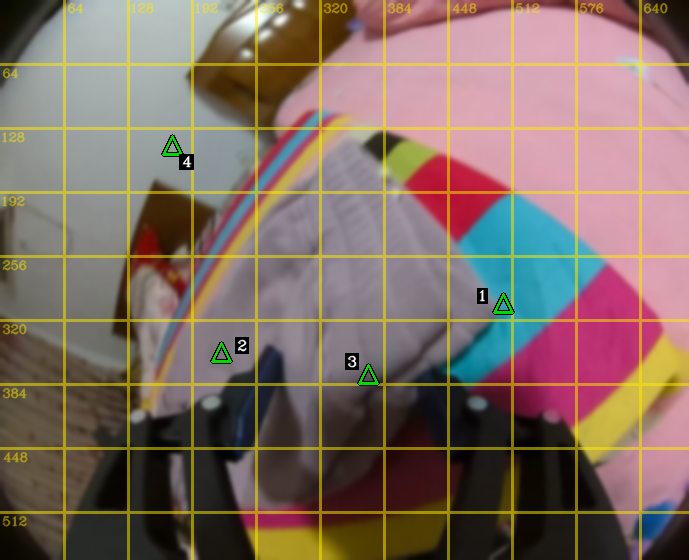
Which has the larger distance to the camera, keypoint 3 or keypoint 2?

keypoint 2

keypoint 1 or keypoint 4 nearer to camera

keypoint 1

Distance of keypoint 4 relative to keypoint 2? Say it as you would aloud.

sixty-one inches

